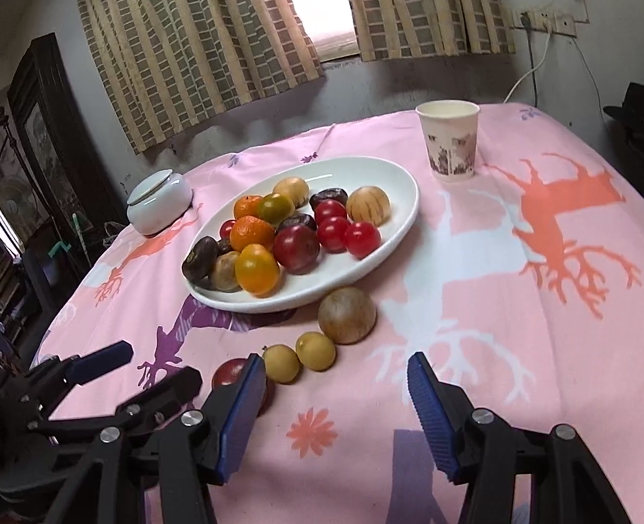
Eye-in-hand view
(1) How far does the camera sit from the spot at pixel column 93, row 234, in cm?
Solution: 132.3 centimeters.
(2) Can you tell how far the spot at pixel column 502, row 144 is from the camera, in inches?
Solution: 13.3 inches.
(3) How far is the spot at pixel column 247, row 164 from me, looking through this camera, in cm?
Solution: 56.5 centimeters.
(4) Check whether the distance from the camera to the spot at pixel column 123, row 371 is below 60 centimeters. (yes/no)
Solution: Yes.
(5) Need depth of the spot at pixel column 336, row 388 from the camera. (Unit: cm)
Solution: 17.9 centimeters.
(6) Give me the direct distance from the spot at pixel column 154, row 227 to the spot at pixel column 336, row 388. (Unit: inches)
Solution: 18.3 inches.
